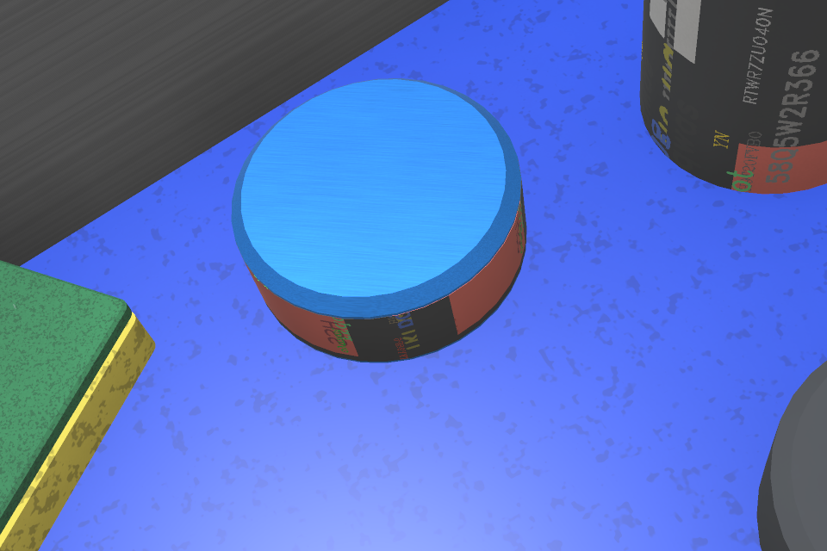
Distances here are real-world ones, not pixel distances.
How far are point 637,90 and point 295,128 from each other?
0.12 metres

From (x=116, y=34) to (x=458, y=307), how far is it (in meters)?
0.13

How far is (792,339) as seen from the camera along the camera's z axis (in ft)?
1.00

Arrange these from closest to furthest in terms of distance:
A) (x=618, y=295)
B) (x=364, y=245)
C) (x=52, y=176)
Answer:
1. (x=364, y=245)
2. (x=618, y=295)
3. (x=52, y=176)

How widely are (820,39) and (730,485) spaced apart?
0.12 m

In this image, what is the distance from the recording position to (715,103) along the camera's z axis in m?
0.30

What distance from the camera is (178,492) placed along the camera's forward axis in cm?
30.7

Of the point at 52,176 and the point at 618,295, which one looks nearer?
the point at 618,295

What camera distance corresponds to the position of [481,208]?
30.1 centimetres

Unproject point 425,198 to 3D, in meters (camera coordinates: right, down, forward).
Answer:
(0.004, -0.022, 0.305)

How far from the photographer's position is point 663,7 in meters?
0.29

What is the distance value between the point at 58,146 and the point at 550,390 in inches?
6.56

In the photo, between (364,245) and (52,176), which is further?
(52,176)

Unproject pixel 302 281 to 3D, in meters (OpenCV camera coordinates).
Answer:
(-0.030, 0.002, 0.297)

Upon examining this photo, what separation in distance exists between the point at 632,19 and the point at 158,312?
18.8cm

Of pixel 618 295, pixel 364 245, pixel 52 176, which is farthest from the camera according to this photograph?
pixel 52 176

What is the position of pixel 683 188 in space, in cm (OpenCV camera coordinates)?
(8.4, -2.7, 33.7)

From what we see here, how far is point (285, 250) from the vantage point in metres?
0.30

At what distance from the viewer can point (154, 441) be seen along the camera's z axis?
1.041 ft

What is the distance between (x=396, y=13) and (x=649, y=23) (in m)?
0.11

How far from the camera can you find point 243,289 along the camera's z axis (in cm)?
34.1

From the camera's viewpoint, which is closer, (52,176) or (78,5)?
(78,5)

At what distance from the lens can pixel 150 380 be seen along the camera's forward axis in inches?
12.92
